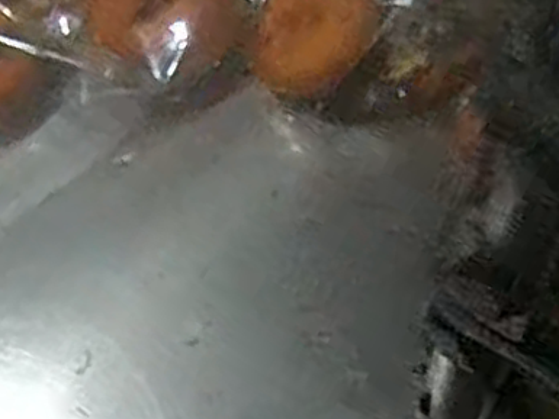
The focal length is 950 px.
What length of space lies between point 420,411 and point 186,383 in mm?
140

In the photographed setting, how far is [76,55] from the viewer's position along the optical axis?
2.264 feet

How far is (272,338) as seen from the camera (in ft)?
1.946

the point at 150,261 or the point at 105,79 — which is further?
the point at 105,79

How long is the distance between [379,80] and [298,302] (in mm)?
184

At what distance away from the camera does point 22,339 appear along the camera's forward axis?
593 millimetres

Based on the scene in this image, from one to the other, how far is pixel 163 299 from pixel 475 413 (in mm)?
206

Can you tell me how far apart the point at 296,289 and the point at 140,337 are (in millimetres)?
105

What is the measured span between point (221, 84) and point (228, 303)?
202 mm

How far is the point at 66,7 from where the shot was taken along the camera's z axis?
68.7cm

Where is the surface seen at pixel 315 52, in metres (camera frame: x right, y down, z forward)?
(0.027, -0.117, 0.710)

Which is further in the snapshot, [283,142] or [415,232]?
[283,142]

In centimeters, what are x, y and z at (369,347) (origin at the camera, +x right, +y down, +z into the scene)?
(5.4, 8.3, 57.9)

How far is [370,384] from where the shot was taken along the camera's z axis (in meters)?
0.570

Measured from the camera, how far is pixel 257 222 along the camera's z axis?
65.4 cm

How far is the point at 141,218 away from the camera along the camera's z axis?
0.662 meters

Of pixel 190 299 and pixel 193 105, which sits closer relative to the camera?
pixel 190 299

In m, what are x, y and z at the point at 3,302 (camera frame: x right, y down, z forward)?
(-0.182, 0.062, 0.611)

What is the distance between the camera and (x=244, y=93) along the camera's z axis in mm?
736

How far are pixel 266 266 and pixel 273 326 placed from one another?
0.048 metres

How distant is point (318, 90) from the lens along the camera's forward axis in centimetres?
70.5
